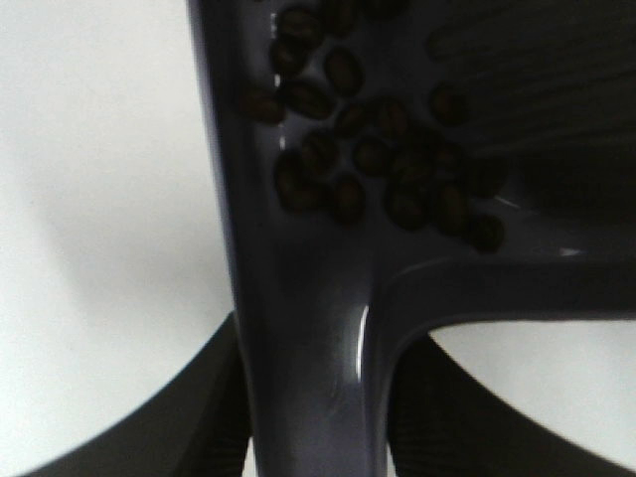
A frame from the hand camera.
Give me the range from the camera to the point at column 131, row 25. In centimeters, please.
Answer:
11.0 centimeters.
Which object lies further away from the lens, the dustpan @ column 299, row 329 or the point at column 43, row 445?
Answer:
The point at column 43, row 445.
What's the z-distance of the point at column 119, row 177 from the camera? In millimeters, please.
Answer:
124 millimeters.
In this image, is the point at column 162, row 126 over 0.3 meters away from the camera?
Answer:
No.
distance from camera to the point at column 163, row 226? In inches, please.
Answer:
5.0 inches.
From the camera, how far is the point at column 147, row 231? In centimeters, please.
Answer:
12.7 centimeters.
